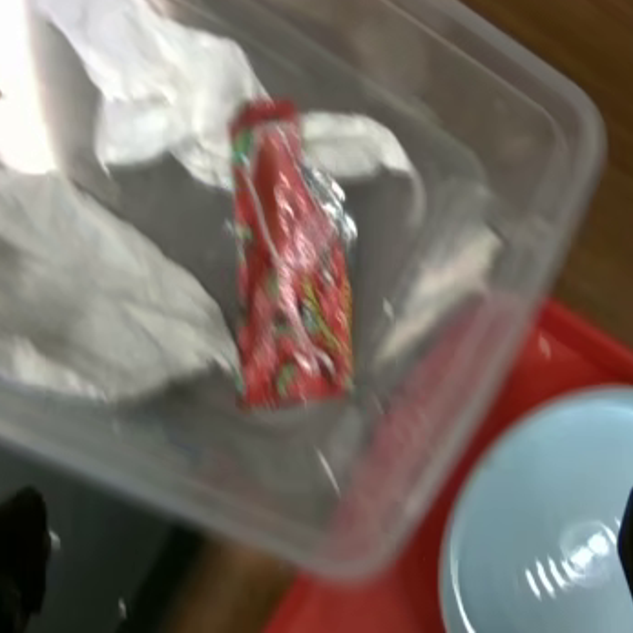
Question: depth of the blue bowl at pixel (529, 568)
Answer: About 12.5 in from the camera.

Question: Tell me how wide the red strawberry-print wrapper at pixel (294, 225) is.
Answer: About 1.9 in, judging by the image.

Question: I want to know how far the red strawberry-print wrapper at pixel (294, 225) is from the blue bowl at pixel (529, 568).
Answer: Best guess: 8.7 in.

Question: Estimate the camera's range to the red strawberry-print wrapper at pixel (294, 225).
Answer: Maybe 10.3 in.

Question: So how long's the red strawberry-print wrapper at pixel (294, 225)?
Answer: Roughly 5.3 in.

